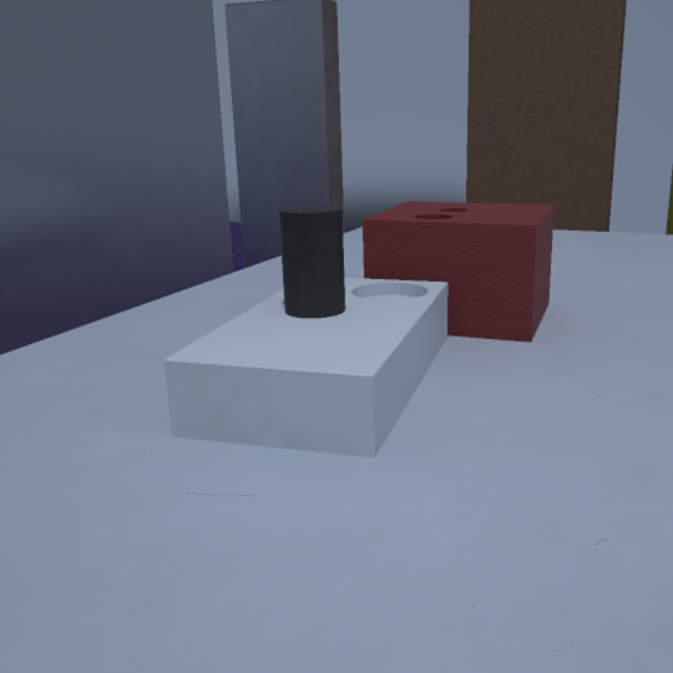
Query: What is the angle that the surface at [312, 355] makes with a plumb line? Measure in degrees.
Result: 90
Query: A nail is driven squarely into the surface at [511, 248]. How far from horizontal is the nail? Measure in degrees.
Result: 0
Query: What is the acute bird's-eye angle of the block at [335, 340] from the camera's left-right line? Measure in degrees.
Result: 72
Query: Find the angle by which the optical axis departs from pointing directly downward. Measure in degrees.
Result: 73
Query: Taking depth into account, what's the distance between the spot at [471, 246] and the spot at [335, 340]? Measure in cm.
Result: 15
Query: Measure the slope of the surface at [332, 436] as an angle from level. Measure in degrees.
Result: 90
